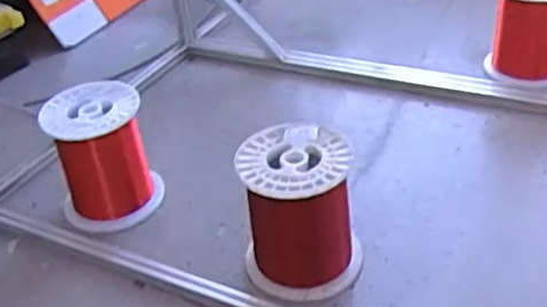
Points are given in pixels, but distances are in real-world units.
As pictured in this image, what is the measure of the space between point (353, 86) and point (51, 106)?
77.0cm

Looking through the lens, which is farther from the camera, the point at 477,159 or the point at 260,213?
the point at 477,159

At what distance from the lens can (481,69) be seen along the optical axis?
5.855ft

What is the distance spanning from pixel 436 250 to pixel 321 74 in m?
0.708

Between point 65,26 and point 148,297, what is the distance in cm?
112.6

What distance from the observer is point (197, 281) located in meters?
1.276

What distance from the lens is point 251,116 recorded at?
1.701m

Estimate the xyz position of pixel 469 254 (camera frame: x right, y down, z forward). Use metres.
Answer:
(0.351, 0.181, 1.256)

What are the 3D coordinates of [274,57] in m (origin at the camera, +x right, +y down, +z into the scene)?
(0.003, -0.256, 1.842)

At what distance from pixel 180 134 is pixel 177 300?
56.9cm

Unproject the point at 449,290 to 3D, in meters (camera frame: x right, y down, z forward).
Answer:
(0.300, 0.234, 1.193)

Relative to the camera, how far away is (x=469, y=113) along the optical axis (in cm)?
163.3

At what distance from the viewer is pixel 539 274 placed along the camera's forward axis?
47.37 inches

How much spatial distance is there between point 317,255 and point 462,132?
0.559m

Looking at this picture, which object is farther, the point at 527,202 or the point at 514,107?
the point at 514,107

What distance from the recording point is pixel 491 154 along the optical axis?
1.499m

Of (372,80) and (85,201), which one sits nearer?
(85,201)

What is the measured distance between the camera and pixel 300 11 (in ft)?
6.739

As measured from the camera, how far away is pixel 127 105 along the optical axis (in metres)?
1.322

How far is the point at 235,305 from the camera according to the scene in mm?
1198

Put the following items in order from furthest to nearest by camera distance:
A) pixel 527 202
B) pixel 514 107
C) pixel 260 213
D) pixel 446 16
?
pixel 446 16 → pixel 514 107 → pixel 527 202 → pixel 260 213

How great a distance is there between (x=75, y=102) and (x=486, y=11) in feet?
3.973

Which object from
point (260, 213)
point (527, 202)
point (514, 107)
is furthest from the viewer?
point (514, 107)
